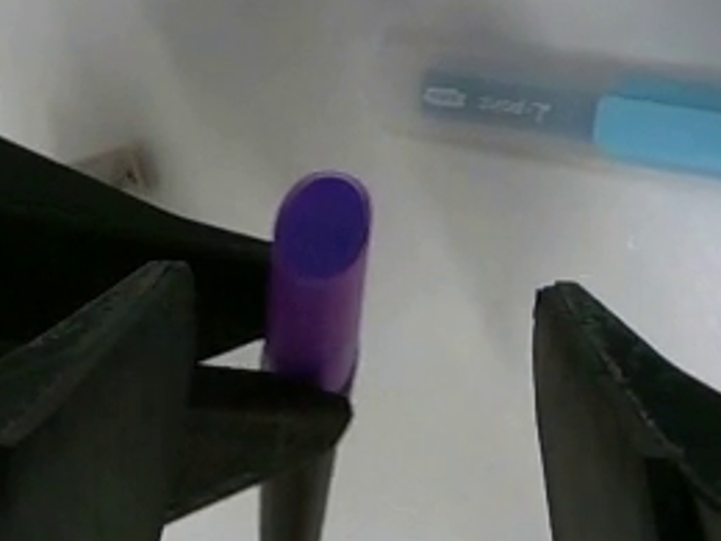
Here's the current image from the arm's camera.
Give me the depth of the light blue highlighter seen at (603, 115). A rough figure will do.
28 centimetres
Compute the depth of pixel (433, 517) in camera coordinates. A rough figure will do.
36 centimetres
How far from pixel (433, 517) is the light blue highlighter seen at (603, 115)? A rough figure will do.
15 centimetres
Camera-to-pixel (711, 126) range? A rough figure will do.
27 centimetres
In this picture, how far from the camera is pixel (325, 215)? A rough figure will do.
17 centimetres
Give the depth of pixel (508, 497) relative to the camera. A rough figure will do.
35 centimetres
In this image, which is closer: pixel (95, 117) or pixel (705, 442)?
pixel (705, 442)
